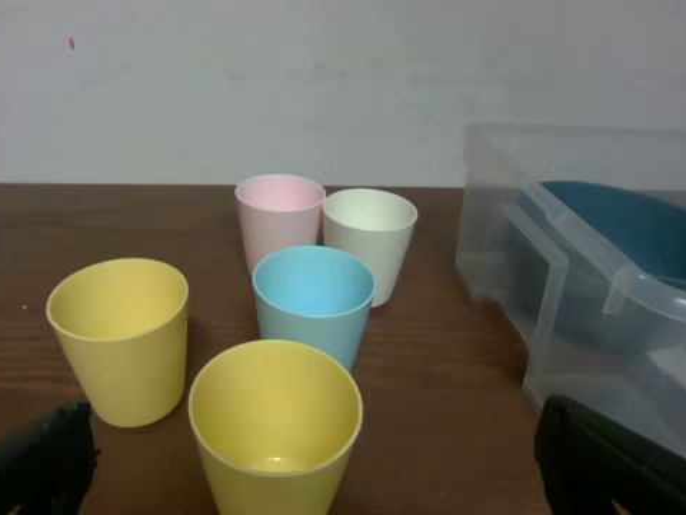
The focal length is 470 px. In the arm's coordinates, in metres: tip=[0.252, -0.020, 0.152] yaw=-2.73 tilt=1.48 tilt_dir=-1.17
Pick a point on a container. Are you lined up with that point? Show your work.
Container: pixel (638, 329)
Spot straight below the gripper: below the picture
Offset right in the picture ≈ 0.177 m
Offset up in the picture ≈ 0.121 m
Picture right, in the arm's axes = (cos(yaw), sin(yaw)) = (cos(-2.73), sin(-2.73)) = (-0.916, -0.400)
Picture up, in the arm's axes = (-sin(yaw), cos(yaw)) = (0.400, -0.916)
Move = offset right × picture right + offset up × picture up = 0.177 × (-0.916, -0.400) + 0.121 × (0.400, -0.916) = (-0.114, -0.182) m
New position = tip + move = (0.252, -0.020) + (-0.114, -0.182) = (0.138, -0.202) m
Distance to move = √((-0.114)² + (-0.182)²) = 0.215 m
Lined up (within 0.02 m)? 0.215 ≥ 0.02, so no
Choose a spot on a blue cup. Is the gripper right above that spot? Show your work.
Blue cup: pixel (313, 283)
Spot straight below the gripper: below the picture
Offset right in the picture ≈ 0.012 m
Offset up in the picture ≈ 0.202 m
Picture right, in the arm's axes = (cos(yaw), sin(yaw)) = (cos(-2.73), sin(-2.73)) = (-0.916, -0.400)
Picture up, in the arm's axes = (-sin(yaw), cos(yaw)) = (0.400, -0.916)
Move = offset right × picture right + offset up × picture up = 0.012 × (-0.916, -0.400) + 0.202 × (0.400, -0.916) = (0.070, -0.190) m
New position = tip + move = (0.252, -0.020) + (0.070, -0.190) = (0.322, -0.210) m
Distance to move = √(0.070² + (-0.190)²) = 0.202 m
Lined up (within 0.02 m)? 0.202 ≥ 0.02, so no
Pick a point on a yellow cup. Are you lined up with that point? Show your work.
Yellow cup: pixel (117, 308)
Spot straight below the gripper: below the picture
Offset right in the picture ≈ -0.111 m
Offset up in the picture ≈ 0.170 m
Picture right, in the arm's axes = (cos(yaw), sin(yaw)) = (cos(-2.73), sin(-2.73)) = (-0.916, -0.400)
Picture up, in the arm's axes = (-sin(yaw), cos(yaw)) = (0.400, -0.916)
Move = offset right × picture right + offset up × picture up = -0.111 × (-0.916, -0.400) + 0.170 × (0.400, -0.916) = (0.170, -0.111) m
New position = tip + move = (0.252, -0.020) + (0.170, -0.111) = (0.422, -0.131) m
Distance to move = √(0.170² + (-0.111)²) = 0.203 m
Lined up (within 0.02 m)? 0.203 ≥ 0.02, so no
